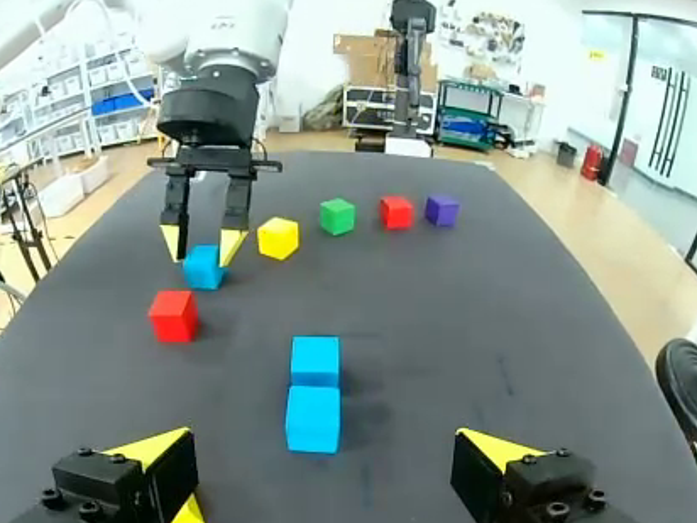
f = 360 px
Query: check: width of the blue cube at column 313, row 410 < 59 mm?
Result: yes
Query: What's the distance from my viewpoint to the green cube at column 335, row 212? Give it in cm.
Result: around 38.9 cm
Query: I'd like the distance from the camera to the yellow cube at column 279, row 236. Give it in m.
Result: around 0.348 m
